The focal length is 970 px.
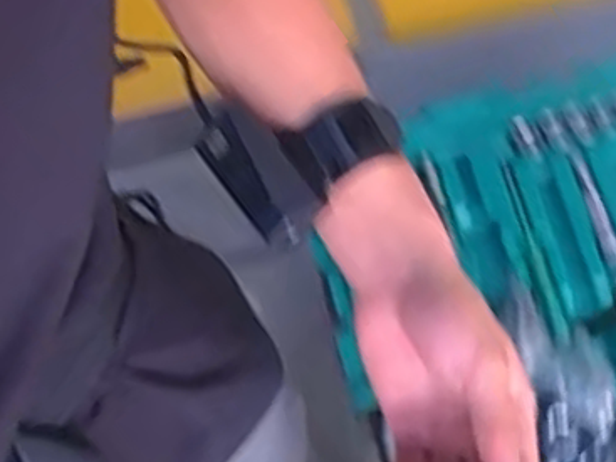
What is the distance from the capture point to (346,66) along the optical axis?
0.494 metres

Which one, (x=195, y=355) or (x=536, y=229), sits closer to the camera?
(x=195, y=355)

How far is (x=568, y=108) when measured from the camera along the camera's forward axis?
0.663m

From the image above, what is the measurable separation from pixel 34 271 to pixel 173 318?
129mm

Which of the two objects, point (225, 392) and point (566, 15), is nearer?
point (225, 392)

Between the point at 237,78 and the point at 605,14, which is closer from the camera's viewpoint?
the point at 237,78

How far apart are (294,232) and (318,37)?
0.340 feet

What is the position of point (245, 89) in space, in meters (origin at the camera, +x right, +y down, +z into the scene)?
(-0.029, -0.069, 0.488)

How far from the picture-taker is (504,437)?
0.416 m

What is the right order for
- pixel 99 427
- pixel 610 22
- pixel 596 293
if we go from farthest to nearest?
pixel 610 22
pixel 596 293
pixel 99 427

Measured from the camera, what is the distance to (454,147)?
26.17 inches

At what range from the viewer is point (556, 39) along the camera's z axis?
69.0cm

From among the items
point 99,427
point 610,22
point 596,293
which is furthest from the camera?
point 610,22

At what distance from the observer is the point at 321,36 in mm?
490

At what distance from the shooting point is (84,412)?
1.504 ft

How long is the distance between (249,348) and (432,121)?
0.794 feet

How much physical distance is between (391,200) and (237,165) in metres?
0.075

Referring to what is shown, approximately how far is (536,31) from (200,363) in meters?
0.367

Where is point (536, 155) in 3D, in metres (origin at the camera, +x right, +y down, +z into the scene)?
(0.158, -0.053, 0.660)

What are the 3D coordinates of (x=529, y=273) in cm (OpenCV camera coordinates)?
(14.7, 2.8, 63.2)

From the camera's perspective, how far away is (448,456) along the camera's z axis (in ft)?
1.562

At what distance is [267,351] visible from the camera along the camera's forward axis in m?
0.524

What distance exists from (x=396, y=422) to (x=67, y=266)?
0.192 meters
